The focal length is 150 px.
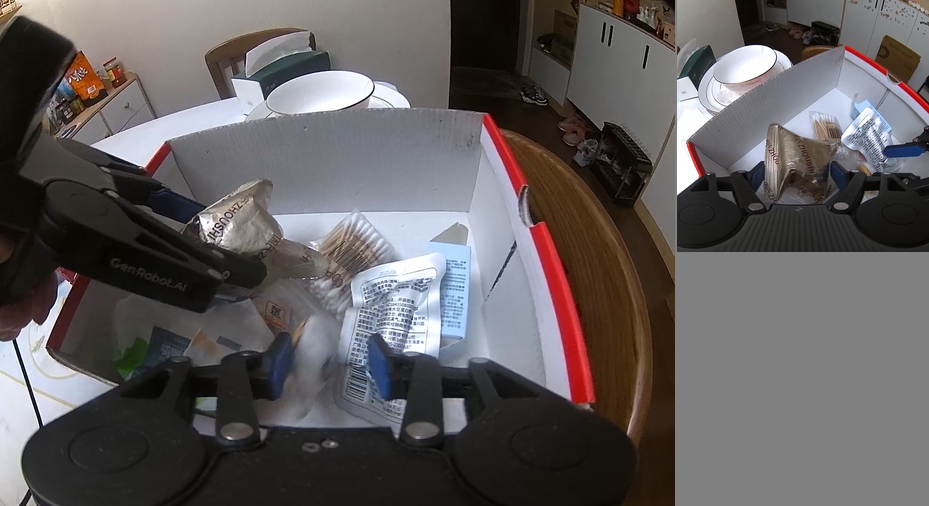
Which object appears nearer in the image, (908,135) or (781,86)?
(781,86)

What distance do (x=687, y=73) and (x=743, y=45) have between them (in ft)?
3.305

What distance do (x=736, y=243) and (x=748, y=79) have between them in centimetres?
25.6

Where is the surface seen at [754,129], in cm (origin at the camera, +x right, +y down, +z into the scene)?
(-7.0, 0.4, 20.1)

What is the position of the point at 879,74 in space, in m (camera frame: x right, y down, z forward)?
(0.125, -0.084, 0.202)

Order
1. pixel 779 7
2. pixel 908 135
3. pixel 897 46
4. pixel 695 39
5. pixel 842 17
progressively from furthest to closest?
pixel 779 7
pixel 842 17
pixel 897 46
pixel 695 39
pixel 908 135

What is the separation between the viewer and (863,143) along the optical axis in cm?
20.6

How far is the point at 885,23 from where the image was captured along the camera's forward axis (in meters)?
1.067

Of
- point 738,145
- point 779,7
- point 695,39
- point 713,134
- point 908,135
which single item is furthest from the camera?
point 779,7

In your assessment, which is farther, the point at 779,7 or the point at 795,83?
the point at 779,7

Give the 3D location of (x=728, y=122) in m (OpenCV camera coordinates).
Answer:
(-0.087, -0.005, 0.155)

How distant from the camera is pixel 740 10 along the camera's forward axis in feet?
5.961

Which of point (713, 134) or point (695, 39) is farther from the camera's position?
point (695, 39)

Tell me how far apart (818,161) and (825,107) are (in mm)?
166

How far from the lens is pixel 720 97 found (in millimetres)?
243

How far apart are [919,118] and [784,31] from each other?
253.8 centimetres

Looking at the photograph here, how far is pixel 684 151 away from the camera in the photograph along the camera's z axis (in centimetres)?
21.5

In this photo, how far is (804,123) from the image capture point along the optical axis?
10.21 inches

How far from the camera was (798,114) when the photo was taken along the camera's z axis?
0.882 ft

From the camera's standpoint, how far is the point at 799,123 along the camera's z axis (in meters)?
0.259

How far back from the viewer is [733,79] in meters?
0.233

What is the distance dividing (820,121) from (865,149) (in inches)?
3.19

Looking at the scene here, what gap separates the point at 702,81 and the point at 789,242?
32.7cm
